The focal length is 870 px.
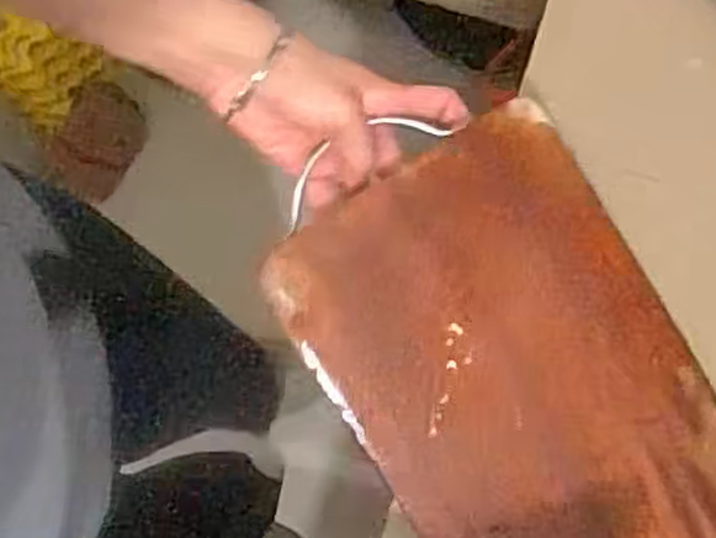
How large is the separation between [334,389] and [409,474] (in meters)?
0.061

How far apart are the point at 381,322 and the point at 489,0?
78.5cm

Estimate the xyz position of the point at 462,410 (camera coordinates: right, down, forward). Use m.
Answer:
(0.056, 0.074, 0.456)

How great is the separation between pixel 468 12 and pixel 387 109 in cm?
75.0

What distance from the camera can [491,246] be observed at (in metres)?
0.459

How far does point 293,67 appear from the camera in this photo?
1.427 feet

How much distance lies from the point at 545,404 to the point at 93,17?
0.303 meters

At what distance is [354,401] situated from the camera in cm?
44.9

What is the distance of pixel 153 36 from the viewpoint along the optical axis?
1.411ft

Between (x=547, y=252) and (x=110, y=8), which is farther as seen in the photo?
(x=547, y=252)

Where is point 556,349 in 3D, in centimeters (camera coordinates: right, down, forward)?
(10.7, 4.4, 46.3)

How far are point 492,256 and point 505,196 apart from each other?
3.2cm

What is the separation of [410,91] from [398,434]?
0.599ft

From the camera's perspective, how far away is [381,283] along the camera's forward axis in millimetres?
454

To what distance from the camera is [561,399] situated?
463 millimetres

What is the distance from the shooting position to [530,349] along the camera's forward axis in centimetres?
46.2

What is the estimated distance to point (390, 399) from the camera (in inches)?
17.75

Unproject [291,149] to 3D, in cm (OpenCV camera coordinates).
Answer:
(-3.5, -6.4, 46.5)

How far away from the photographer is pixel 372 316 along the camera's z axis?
45.3 centimetres
